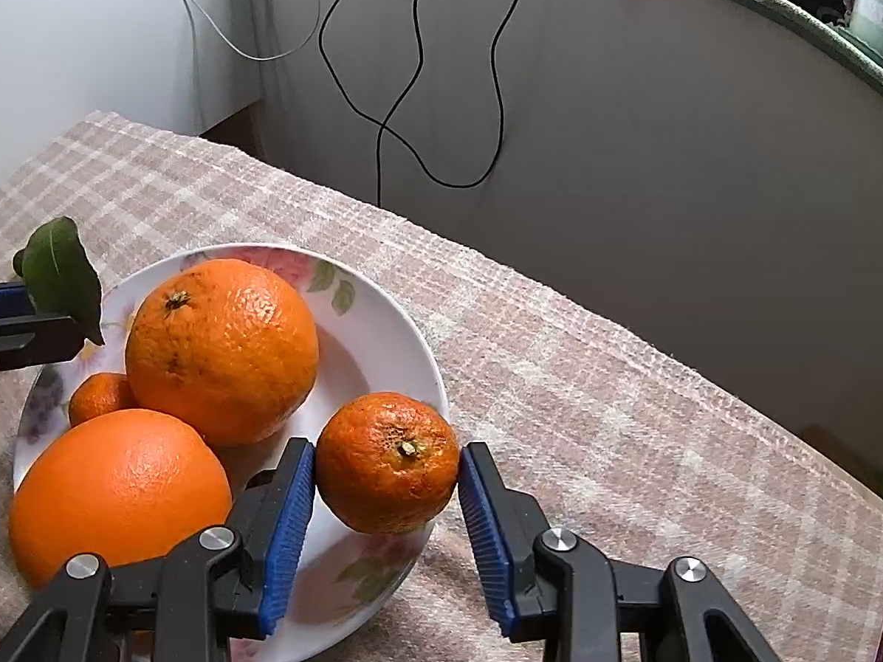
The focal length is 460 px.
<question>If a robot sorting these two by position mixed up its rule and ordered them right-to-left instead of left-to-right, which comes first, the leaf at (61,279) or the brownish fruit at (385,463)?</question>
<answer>the brownish fruit</answer>
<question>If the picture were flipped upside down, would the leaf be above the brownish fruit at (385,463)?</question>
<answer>no</answer>
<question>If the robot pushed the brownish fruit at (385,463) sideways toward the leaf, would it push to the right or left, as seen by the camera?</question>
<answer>left</answer>
